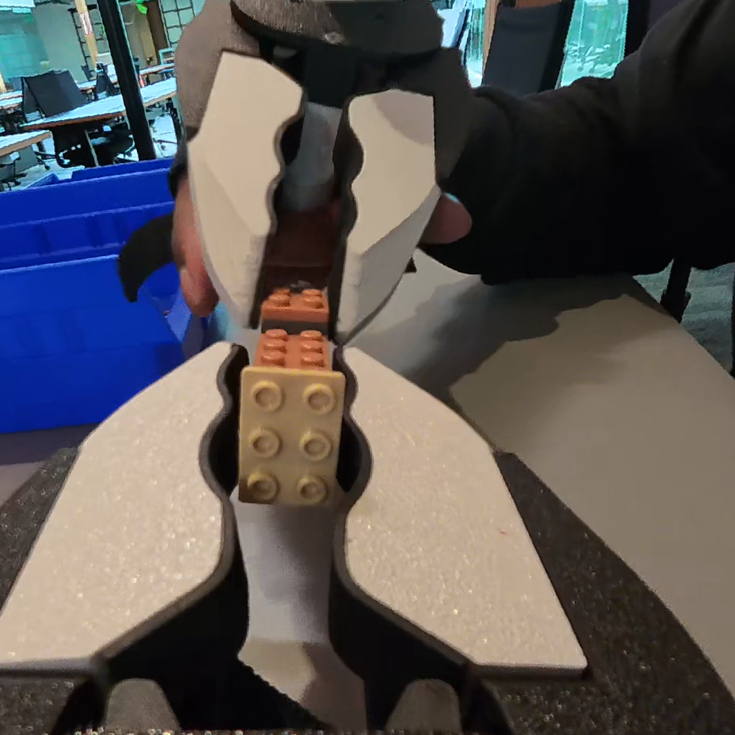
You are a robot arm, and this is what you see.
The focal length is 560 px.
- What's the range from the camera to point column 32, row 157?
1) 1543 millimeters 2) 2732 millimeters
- 2) 2732 millimeters
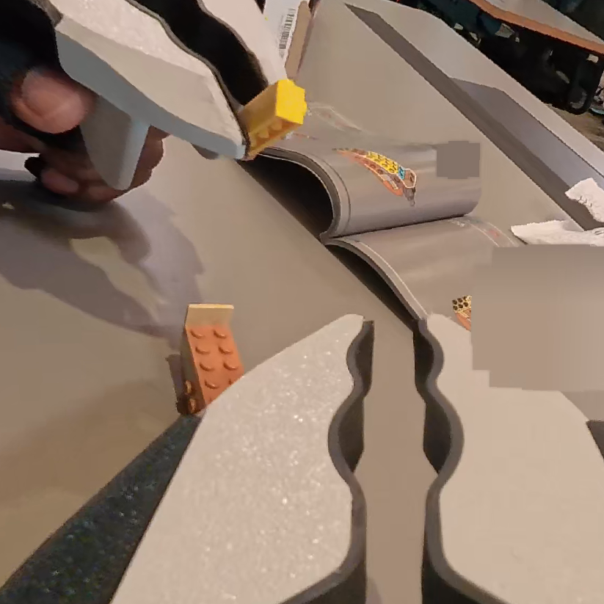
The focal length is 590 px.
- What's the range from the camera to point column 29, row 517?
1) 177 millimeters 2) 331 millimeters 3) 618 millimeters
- 1) 177 millimeters
